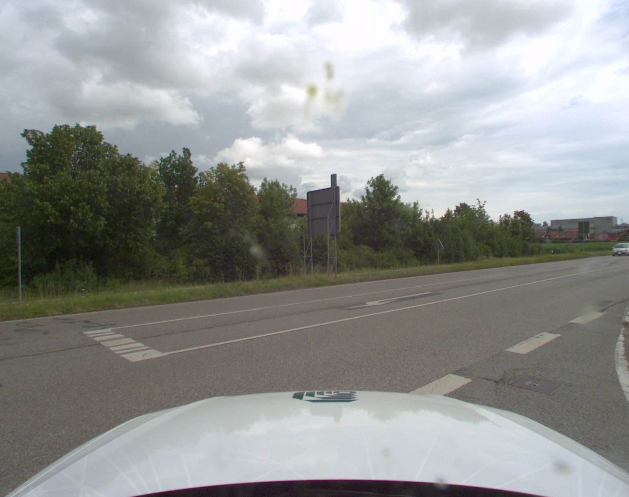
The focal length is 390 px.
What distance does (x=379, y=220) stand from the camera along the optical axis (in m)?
35.5

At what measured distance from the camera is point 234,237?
23.8 meters

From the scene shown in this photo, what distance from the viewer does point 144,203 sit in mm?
20290

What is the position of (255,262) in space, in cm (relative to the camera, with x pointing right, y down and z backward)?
(-356, 86, -2375)

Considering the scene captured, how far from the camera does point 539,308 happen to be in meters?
9.18

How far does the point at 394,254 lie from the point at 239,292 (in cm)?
2122

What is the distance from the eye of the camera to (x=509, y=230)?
164 feet

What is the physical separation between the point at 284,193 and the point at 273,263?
10.3 m

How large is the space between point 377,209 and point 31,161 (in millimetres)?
24292

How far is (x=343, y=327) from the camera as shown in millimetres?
7837

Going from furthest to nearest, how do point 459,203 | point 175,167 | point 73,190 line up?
1. point 459,203
2. point 175,167
3. point 73,190

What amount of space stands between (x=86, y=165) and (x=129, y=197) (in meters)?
2.64

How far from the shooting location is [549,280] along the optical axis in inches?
649

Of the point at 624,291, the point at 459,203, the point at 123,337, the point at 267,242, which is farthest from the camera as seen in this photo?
the point at 459,203

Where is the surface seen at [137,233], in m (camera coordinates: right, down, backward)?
(-9.59, -0.82, -21.30)

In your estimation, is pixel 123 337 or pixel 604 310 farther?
pixel 604 310

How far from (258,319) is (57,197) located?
1352cm

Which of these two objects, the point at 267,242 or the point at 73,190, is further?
the point at 267,242

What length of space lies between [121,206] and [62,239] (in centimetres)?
310

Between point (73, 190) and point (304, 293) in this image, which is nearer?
point (304, 293)

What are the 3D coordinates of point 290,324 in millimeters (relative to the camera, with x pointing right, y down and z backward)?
(-499, 1596, -8379)

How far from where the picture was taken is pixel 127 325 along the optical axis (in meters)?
9.08

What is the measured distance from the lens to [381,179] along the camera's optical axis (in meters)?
35.6
